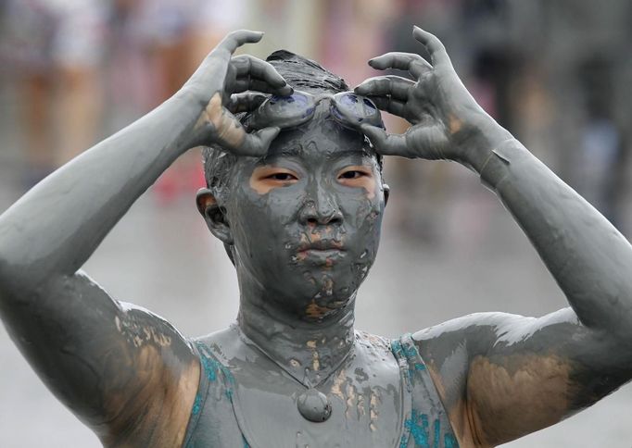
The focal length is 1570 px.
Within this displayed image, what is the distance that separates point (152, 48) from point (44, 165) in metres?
1.48

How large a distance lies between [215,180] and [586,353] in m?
0.94

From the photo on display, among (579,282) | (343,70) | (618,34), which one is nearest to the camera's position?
(579,282)

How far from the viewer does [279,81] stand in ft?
11.2

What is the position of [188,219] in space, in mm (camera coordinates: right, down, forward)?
(-1068, -35, 13172)

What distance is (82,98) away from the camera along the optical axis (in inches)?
562

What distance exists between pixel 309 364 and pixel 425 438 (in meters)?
0.31

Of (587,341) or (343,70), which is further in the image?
(343,70)

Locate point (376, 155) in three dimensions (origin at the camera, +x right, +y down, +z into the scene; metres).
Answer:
(0.14, -0.15, 3.57)

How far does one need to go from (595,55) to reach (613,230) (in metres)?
8.52

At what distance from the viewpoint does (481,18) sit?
1340 centimetres

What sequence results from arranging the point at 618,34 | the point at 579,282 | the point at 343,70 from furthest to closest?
the point at 343,70
the point at 618,34
the point at 579,282

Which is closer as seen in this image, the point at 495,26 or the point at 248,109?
the point at 248,109

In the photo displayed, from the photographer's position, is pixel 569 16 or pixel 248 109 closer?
pixel 248 109

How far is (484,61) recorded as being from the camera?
1410 centimetres

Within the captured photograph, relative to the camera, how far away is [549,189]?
3402 millimetres

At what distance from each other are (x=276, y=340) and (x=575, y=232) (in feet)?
2.35

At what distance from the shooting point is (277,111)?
3439 millimetres

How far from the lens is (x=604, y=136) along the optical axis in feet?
41.4

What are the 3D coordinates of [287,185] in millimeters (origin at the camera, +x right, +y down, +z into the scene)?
(-62, -84, 3424)

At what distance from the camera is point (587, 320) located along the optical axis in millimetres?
3348

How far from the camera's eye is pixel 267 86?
3.46 m

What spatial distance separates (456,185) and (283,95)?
1192 cm
